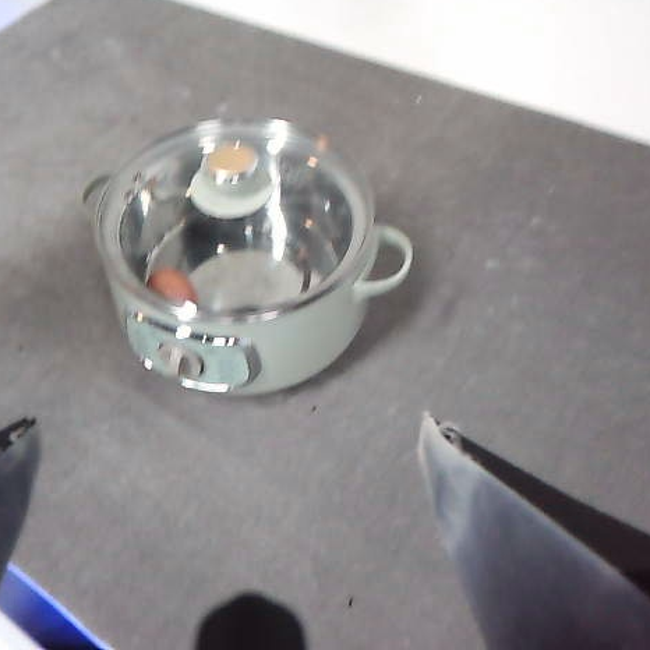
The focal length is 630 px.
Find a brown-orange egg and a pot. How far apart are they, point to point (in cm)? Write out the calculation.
Brown-orange egg: pixel (170, 283), depth ≈ 56.1 cm
Pot: pixel (239, 237), depth ≈ 64.7 cm
Difference across the image ≈ 8.0 cm
Depth difference = 64.7 - 56.1 = 8.6 cm
Total distance = √(difference across the image² + depth difference²) = √(8.0² + 8.6²) = 11.7 cm
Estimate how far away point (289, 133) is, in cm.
57.8
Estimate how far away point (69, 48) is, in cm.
94.1
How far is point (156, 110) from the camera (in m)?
0.840
